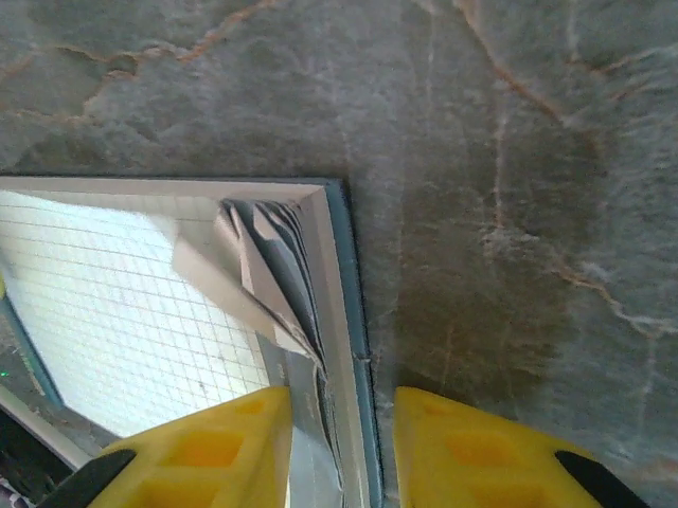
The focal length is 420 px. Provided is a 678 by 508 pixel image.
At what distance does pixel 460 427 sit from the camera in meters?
0.072

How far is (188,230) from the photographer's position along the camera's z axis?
0.092m

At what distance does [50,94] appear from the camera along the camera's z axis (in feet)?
0.357

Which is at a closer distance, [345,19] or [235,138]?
[345,19]

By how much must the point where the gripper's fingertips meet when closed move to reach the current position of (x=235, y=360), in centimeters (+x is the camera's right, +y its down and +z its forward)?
(-2.8, -0.7, 1.3)

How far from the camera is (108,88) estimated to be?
0.319 ft

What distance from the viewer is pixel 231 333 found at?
0.102 metres

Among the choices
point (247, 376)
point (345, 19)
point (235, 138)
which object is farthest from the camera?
point (247, 376)

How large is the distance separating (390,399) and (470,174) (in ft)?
0.181

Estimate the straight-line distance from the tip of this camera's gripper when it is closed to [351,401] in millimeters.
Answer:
2

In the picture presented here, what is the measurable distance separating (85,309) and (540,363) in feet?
0.429

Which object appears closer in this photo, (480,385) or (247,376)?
(480,385)

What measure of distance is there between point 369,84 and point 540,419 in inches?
2.70

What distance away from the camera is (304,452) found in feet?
0.346

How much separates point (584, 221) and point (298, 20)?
0.056 metres

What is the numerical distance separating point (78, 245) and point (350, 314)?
3.25 inches

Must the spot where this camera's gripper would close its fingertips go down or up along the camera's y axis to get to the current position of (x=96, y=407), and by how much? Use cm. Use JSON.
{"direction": "down", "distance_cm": 3.1}

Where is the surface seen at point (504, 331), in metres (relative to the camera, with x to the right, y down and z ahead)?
(0.029, 0.015, 0.074)

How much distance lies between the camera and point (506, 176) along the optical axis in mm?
63

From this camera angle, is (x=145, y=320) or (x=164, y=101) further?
(x=145, y=320)

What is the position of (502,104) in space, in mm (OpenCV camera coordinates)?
(23, -21, 60)

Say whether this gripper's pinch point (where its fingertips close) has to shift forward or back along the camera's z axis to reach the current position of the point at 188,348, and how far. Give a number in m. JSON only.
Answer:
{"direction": "forward", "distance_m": 0.021}

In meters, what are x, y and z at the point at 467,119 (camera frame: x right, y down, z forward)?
(0.019, -0.020, 0.063)

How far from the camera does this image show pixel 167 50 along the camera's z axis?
84mm

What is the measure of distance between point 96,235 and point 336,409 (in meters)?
0.077

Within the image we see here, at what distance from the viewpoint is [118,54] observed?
3.60 inches

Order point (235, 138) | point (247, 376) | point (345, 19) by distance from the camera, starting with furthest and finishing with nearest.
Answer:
point (247, 376) > point (235, 138) > point (345, 19)
